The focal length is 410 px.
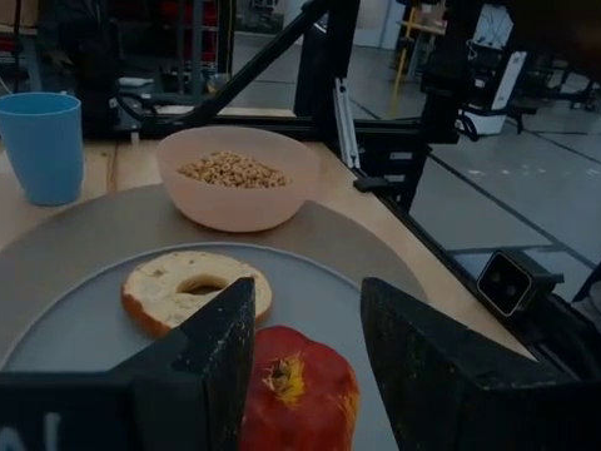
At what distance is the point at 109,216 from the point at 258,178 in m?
0.164

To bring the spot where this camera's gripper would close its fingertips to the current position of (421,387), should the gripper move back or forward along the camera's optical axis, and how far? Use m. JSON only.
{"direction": "back", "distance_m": 0.035}

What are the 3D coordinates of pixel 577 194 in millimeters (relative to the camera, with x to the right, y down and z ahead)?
(2162, -239, 3263)

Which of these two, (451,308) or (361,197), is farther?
(361,197)

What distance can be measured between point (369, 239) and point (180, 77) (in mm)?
3070

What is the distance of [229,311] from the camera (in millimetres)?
81

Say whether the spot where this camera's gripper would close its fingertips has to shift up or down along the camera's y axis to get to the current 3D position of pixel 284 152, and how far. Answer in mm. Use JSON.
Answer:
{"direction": "up", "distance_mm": 111}

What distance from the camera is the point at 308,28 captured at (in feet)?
2.012

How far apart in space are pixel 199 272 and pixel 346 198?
26.3cm

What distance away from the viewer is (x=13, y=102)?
1.303 feet

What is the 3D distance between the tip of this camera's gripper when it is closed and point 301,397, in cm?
7.6

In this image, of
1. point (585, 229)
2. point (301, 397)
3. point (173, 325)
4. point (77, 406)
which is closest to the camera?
point (77, 406)

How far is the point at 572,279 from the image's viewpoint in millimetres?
2166

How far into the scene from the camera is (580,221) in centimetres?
284.7

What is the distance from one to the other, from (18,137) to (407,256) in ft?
1.311

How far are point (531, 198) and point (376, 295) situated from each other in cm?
340.9

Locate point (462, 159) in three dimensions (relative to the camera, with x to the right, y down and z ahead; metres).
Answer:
(1.397, -0.568, 3.581)

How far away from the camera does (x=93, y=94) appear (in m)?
0.562

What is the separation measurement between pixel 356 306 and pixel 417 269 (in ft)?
0.359

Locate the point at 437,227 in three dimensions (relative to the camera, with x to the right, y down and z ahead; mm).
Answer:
(813, 11, 2458)

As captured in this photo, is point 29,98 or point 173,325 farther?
point 29,98

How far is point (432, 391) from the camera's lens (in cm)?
7.1

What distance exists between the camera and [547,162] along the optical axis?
12.613 ft

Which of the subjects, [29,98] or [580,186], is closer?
[29,98]

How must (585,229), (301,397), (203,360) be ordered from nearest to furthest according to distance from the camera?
(203,360) → (301,397) → (585,229)

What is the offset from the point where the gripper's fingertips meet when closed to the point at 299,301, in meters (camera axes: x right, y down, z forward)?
(-0.005, 0.042, 0.222)

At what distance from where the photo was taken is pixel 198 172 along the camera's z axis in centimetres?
45.3
